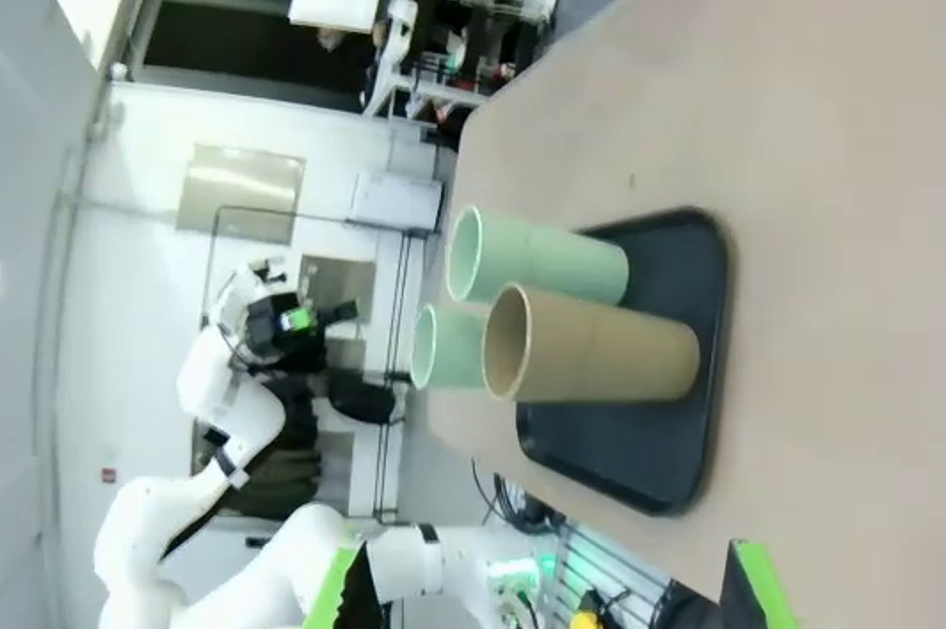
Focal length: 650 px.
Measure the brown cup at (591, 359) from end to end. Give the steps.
True size ≈ 17.1 cm
Opposite edges: (483, 335), (693, 383)
Size in pixels = √((693 - 483)² + (383 - 335)²) = 215 px
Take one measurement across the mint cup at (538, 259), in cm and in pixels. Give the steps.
True size ≈ 17.1 cm
Opposite edges: (449, 252), (628, 266)
Size in pixels = √((628 - 449)² + (266 - 252)²) = 180 px
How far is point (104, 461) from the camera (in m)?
3.691
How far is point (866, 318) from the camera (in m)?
0.369
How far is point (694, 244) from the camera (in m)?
0.522
